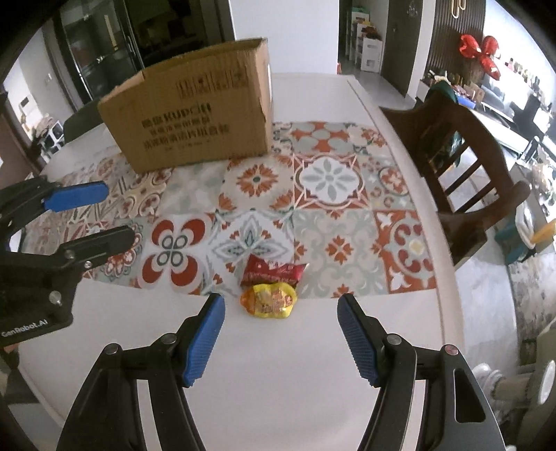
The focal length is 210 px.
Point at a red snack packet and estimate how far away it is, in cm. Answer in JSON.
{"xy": [273, 272], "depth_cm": 18.2}
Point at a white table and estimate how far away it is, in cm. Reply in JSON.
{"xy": [313, 382], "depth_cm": 15.0}
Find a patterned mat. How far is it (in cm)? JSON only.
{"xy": [330, 180], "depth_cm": 25.2}
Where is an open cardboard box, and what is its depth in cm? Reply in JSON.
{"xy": [195, 111], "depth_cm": 20.7}
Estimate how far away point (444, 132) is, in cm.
35.5
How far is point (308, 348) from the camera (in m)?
0.17
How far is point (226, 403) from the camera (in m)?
0.14
